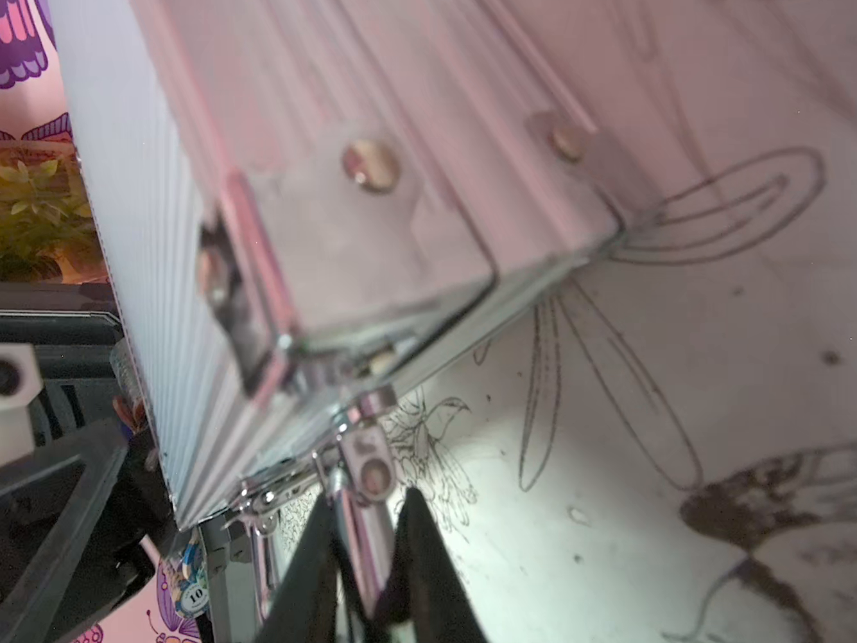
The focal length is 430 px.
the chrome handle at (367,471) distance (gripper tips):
3.2 cm.
